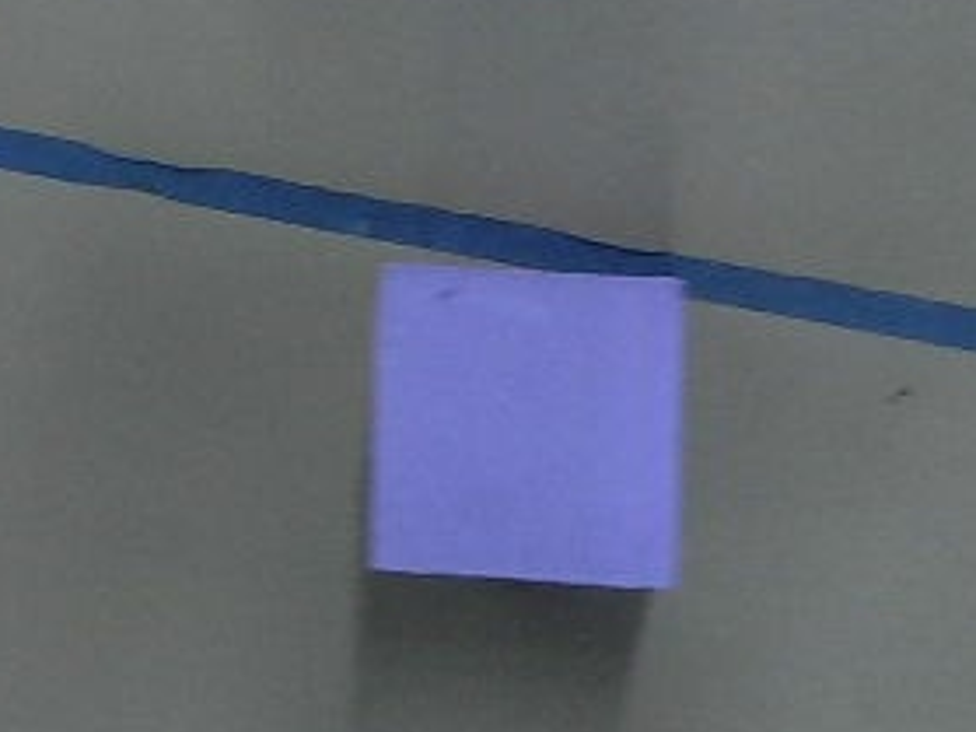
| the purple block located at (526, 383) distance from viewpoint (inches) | 12.4 |
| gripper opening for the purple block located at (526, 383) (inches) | 2.3 |
